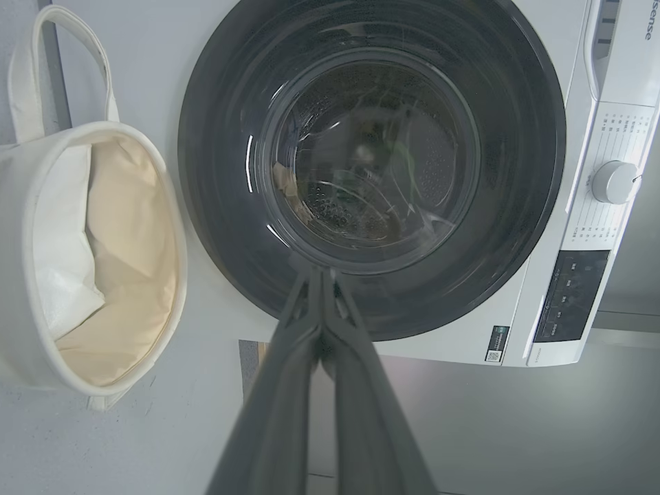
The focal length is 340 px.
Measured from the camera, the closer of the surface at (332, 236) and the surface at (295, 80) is the surface at (295, 80).
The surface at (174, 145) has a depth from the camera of 48.1 centimeters.
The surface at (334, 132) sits 49.0 centimeters from the camera.
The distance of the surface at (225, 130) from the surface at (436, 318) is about 38.6 centimeters.
